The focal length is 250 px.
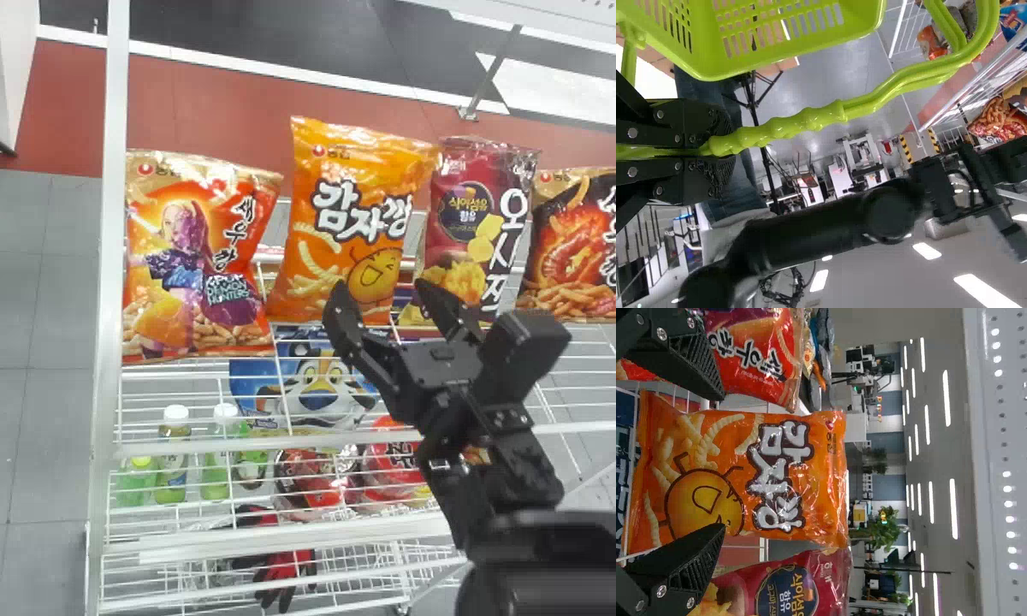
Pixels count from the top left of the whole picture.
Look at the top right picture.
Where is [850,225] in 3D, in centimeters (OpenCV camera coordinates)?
(3.9, 9.7, 33.4)

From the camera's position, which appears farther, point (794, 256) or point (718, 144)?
point (794, 256)

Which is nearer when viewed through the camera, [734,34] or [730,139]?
[730,139]

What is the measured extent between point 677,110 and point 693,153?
1.23 inches

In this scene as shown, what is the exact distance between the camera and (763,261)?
34.4cm

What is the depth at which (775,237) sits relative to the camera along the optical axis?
34.7 centimetres

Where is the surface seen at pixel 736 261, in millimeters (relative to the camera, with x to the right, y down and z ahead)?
(-120, 156, 354)

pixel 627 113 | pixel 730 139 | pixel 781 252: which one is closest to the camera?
pixel 627 113

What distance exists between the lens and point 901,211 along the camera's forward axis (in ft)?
1.081

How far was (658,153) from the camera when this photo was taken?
0.153 m

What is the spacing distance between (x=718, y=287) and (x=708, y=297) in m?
0.016

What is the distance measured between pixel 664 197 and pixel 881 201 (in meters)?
0.252

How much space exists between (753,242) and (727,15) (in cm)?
31.8

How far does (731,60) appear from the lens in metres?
0.353

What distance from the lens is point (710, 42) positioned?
1.104ft

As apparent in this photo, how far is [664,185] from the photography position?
0.152 meters

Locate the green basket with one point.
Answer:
(708,60)

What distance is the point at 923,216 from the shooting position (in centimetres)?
34.8
